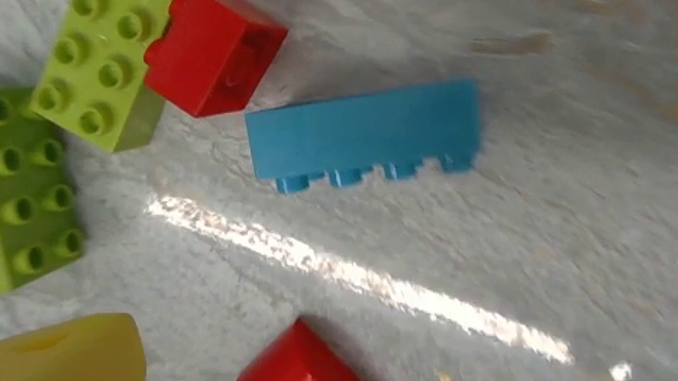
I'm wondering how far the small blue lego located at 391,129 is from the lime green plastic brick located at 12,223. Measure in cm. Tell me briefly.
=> Just about 12.6 cm.
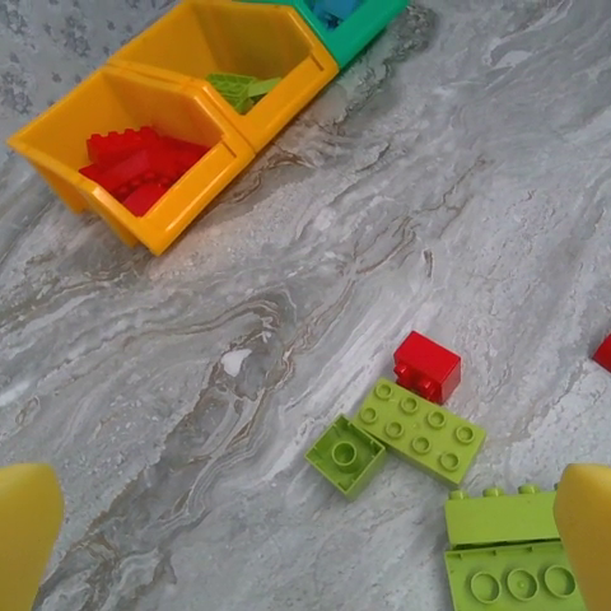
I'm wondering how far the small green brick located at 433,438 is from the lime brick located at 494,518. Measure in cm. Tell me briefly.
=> Just about 5.0 cm.
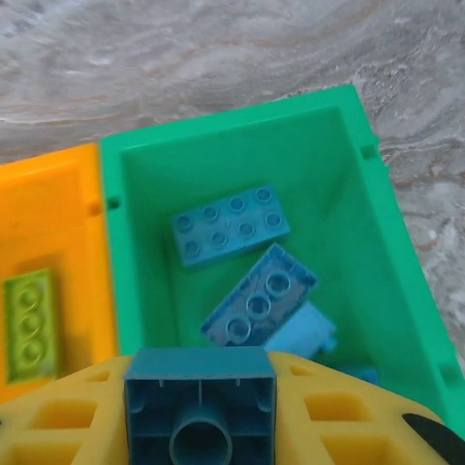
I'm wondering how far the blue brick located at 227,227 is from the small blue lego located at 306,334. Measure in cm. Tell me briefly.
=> Just about 7.2 cm.
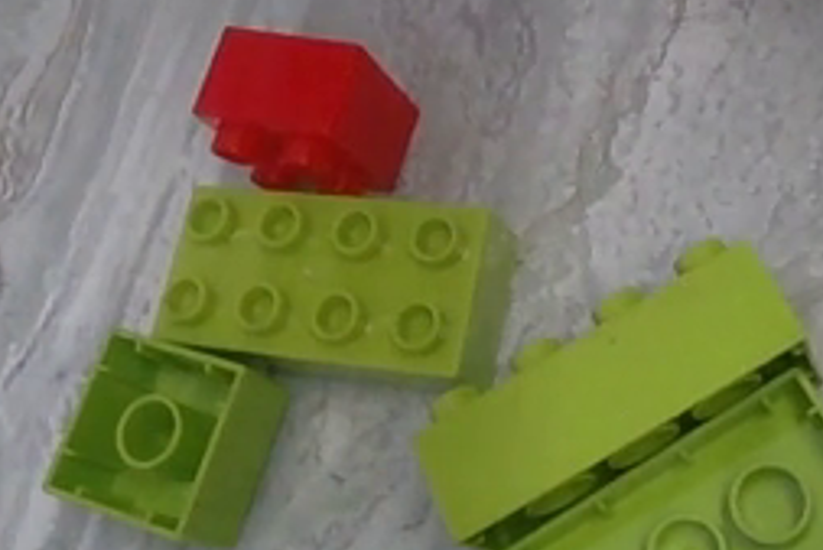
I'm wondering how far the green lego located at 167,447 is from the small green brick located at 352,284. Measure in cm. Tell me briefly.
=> Just about 4.4 cm.
